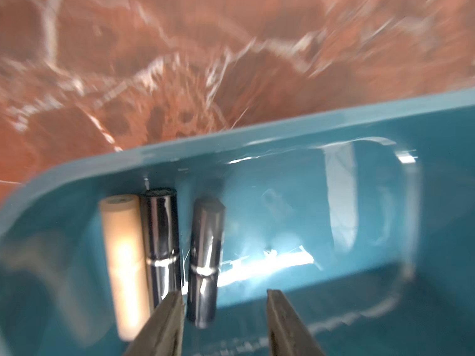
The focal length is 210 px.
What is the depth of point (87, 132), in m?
0.126
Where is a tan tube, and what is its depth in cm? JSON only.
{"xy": [120, 208], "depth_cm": 11.6}
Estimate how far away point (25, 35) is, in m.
0.113
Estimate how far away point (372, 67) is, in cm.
13.8
